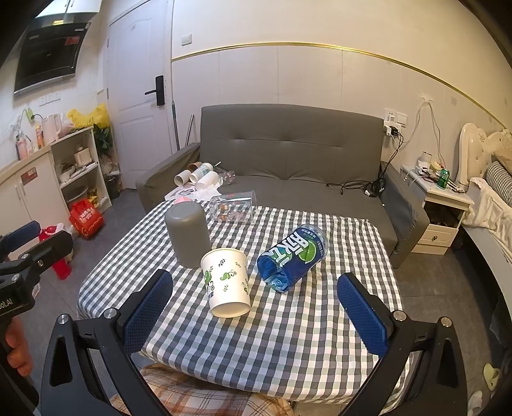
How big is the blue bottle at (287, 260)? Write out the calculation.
Actual span ≈ 12.3 cm
Opposite edges: (264, 280), (323, 231)
Span in pixels = √((323 - 264)² + (280 - 231)²) = 77 px
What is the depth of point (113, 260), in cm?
32.7
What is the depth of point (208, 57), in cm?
99.3
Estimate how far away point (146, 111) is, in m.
1.31
